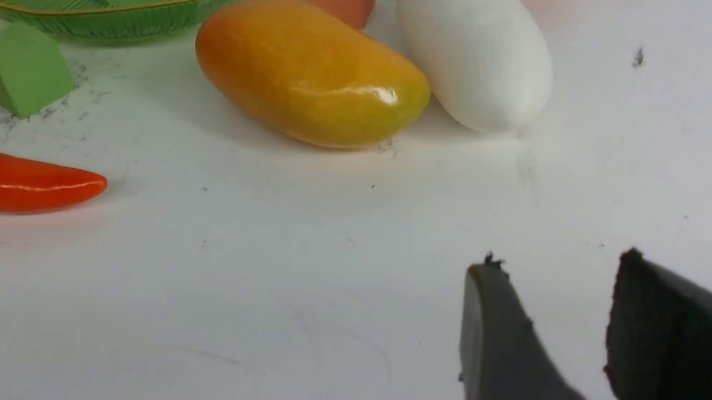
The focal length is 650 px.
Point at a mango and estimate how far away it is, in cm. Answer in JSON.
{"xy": [310, 71], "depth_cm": 28.8}
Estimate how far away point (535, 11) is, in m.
0.393
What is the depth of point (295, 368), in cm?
23.6
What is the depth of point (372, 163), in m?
0.310
